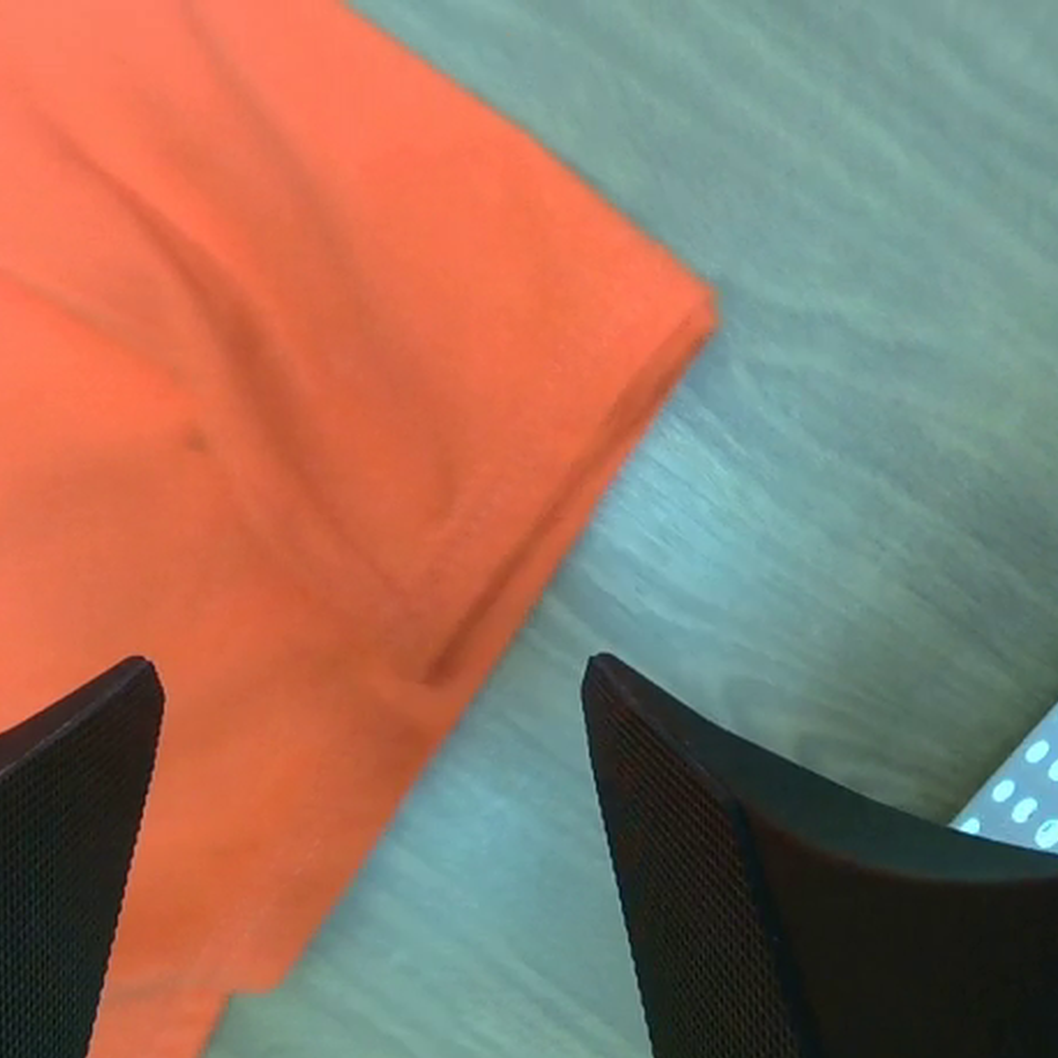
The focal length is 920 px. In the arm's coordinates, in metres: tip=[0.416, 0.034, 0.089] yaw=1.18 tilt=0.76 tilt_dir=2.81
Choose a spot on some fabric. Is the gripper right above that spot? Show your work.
Fabric: pixel (100, 333)
Going straight down, the gripper lands at: (393, 608)
Error right in the image ≈ -0.068 m
Error up in the image ≈ 0.065 m
Image right, in the arm's axes = (cos(yaw), sin(yaw)) = (cos(1.18), sin(1.18)) = (0.381, 0.925)
Image up, in the arm's axes = (-sin(yaw), cos(yaw)) = (-0.925, 0.381)
Move = error right × image right + error up × image up = -0.068 × (0.381, 0.925) + 0.065 × (-0.925, 0.381) = (-0.086, -0.038) m
New position = tip + move = (0.416, 0.034) + (-0.086, -0.038) = (0.330, -0.004) m
Distance to move = √((-0.086)² + (-0.038)²) = 0.094 m
Lined up (within 0.02 m)? 0.094 ≥ 0.02, so no
